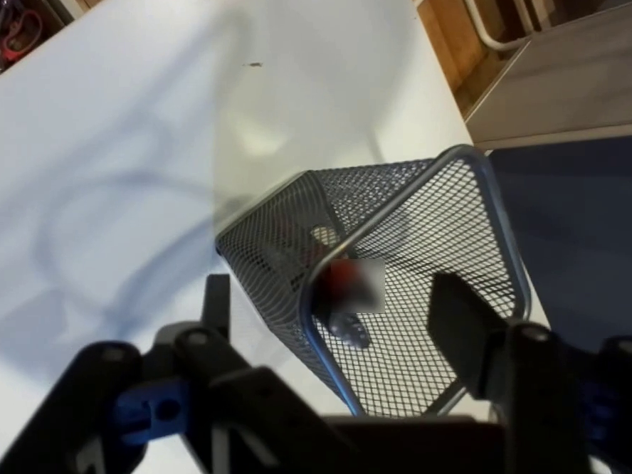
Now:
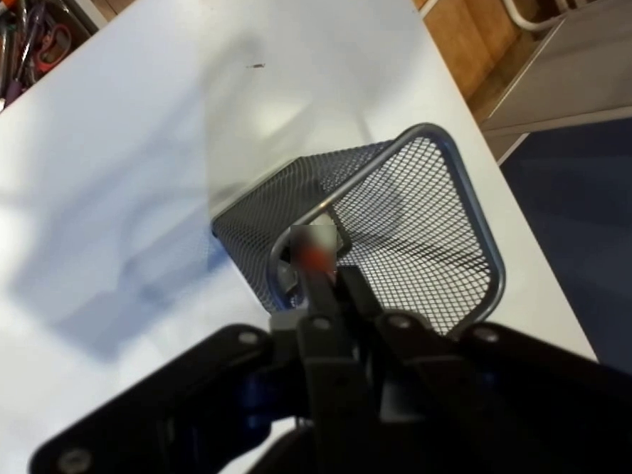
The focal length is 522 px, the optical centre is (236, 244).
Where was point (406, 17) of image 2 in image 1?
[404, 21]
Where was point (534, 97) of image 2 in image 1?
[500, 115]
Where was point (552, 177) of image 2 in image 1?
[515, 194]
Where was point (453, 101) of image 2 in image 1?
[451, 117]
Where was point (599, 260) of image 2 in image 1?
[559, 277]
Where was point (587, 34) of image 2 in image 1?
[552, 56]
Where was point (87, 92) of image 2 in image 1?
[66, 83]
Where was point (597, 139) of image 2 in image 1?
[558, 159]
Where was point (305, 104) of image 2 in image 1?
[302, 110]
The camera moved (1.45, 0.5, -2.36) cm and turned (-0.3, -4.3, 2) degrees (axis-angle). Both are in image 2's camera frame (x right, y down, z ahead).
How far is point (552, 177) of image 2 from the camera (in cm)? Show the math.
Match in image 1: (515, 194)
Lens distortion: small
With the camera's turn undone = (515, 194) rotated by (0.3, 4.3, -2) degrees = (566, 178)
Disparity in x = 566 - 552 = 14 px
Pixels from centre = 566 - 236 = 330 px
Depth = (focal length * move right - pixels from centre * move ahead) / disparity = (522 * 1.45 - 330 * (-2.36)) / 14 = (756.9 - (-778.8)) / 14 = 1535.7 / 14 = 109.7 cm
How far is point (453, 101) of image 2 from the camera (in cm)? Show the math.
Match in image 1: (451, 117)
Lens distortion: small
With the camera's turn undone = (451, 117) rotated by (0.3, 4.3, -2) degrees = (494, 101)
Disparity in x = 494 - 453 = 41 px
Pixels from centre = 494 - 236 = 258 px
Depth = (focal length * move right - pixels from centre * move ahead) / disparity = (522 * 1.45 - 258 * (-2.36)) / 41 = (756.9 - (-608.88)) / 41 = 1365.78 / 41 = 33.3 cm
